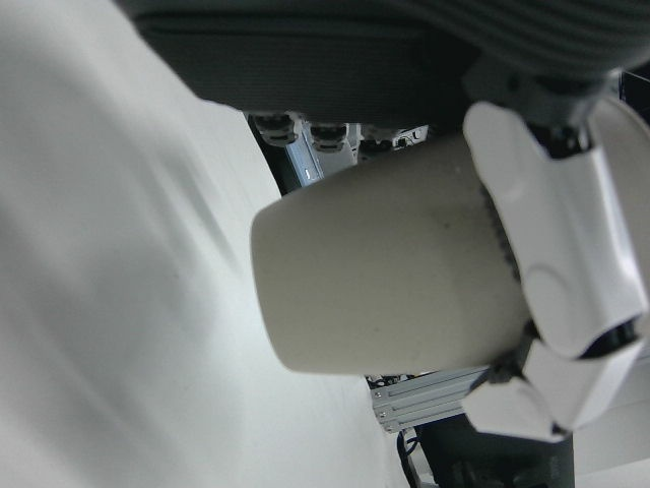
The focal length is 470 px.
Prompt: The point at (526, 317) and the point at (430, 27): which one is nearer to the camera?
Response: The point at (430, 27).

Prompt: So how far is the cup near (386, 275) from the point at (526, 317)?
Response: 1.3 inches.

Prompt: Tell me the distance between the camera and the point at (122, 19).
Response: 9.9 inches.

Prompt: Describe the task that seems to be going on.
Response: A robotic hand seems to be holding a cup over a white surface, perhaps to move it or set it down.

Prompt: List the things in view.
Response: In view are a cup, white and black robotic fingers, a dark ribbed part of the gripper, a white surface, metal framing and some dark equipment in the background.

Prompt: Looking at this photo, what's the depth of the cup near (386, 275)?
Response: 4.3 inches.

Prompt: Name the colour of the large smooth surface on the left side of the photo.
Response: White or pale grey

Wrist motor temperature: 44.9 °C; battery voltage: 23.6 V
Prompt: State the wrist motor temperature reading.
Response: The wrist motor temperature is 44.9 °C.

